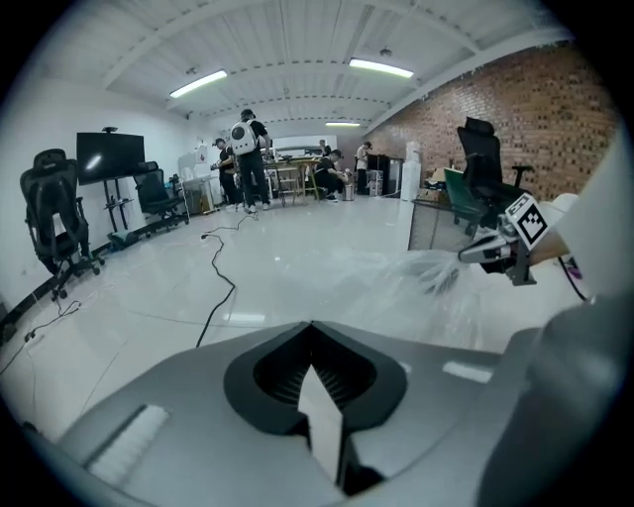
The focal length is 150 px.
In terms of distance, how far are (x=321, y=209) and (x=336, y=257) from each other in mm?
1447

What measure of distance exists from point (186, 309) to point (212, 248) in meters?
0.605

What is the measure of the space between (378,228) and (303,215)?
2.881 ft

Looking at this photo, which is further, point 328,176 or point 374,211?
point 328,176

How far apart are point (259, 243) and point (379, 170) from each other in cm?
435.7

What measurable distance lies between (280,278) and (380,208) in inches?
74.55

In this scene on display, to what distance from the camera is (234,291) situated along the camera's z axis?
483 mm

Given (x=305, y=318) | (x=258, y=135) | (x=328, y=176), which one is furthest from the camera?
(x=328, y=176)

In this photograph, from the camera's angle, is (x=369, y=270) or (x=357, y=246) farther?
(x=357, y=246)

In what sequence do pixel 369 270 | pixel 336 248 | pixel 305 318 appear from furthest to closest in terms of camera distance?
pixel 336 248, pixel 369 270, pixel 305 318

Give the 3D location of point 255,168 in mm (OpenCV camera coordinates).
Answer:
(-833, -1213, 1950)

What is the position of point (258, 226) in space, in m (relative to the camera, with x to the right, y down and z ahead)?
(-0.501, -0.236, 1.332)

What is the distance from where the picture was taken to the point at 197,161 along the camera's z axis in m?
2.726

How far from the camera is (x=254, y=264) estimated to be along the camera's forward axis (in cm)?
65.7

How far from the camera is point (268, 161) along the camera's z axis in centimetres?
215.8

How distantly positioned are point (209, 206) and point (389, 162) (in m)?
4.457

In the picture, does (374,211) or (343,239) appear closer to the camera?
(343,239)

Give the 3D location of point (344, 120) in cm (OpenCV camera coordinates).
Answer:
(105.8, -434.5, 394.7)

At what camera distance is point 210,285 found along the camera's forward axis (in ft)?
1.684

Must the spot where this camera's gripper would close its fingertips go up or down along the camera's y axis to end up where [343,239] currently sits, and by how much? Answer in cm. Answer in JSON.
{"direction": "up", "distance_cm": 13.0}

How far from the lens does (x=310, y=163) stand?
2237mm

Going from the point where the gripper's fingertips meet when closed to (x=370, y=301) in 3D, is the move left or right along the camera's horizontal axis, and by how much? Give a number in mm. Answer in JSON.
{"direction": "right", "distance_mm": 163}

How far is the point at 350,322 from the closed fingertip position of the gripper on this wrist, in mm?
282

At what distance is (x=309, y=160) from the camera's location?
6.690 ft

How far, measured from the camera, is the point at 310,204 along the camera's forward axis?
99.03 inches

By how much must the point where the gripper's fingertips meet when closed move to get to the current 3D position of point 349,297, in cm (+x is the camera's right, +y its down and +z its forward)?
(10.3, 8.5, 32.2)

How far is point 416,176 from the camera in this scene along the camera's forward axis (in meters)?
2.581
